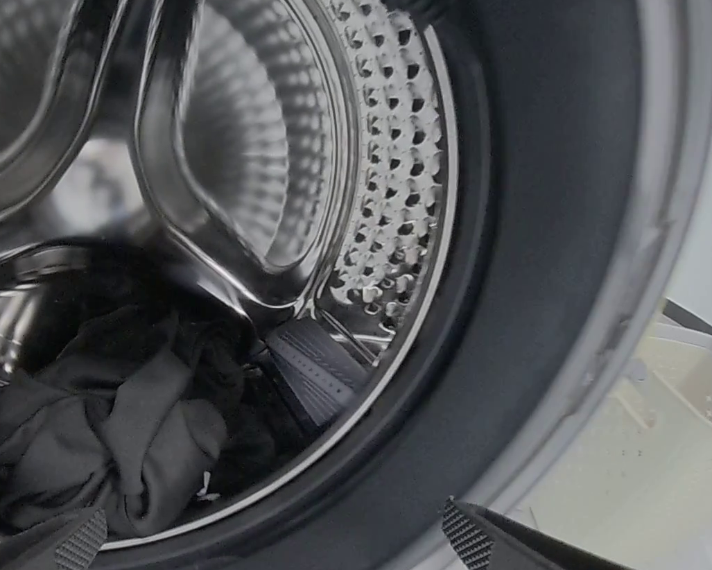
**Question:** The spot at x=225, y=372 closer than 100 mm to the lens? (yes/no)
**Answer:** no

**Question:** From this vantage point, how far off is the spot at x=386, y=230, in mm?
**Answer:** 347 mm

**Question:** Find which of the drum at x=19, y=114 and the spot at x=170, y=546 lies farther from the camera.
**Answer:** the drum at x=19, y=114

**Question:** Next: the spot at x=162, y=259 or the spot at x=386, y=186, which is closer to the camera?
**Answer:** the spot at x=162, y=259

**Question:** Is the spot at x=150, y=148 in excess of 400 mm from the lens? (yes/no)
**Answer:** no

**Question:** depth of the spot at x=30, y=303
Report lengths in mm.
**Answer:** 239 mm

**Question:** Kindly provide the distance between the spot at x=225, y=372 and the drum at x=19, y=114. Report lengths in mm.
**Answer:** 256 mm

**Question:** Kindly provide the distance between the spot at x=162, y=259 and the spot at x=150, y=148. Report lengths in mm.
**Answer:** 95 mm

